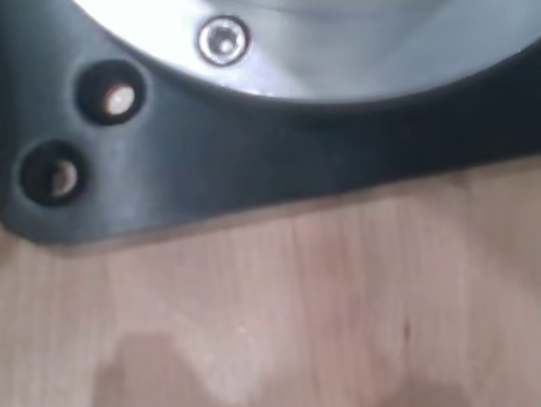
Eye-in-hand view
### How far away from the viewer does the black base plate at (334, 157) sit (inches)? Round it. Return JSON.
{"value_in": 7}

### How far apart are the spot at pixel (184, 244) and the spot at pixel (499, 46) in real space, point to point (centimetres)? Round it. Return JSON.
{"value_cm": 6}

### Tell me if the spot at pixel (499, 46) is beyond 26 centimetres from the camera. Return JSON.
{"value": false}

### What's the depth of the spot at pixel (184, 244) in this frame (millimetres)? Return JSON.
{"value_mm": 182}

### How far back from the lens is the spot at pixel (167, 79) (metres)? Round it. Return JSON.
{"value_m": 0.18}

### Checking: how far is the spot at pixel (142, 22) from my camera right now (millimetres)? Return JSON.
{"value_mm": 171}

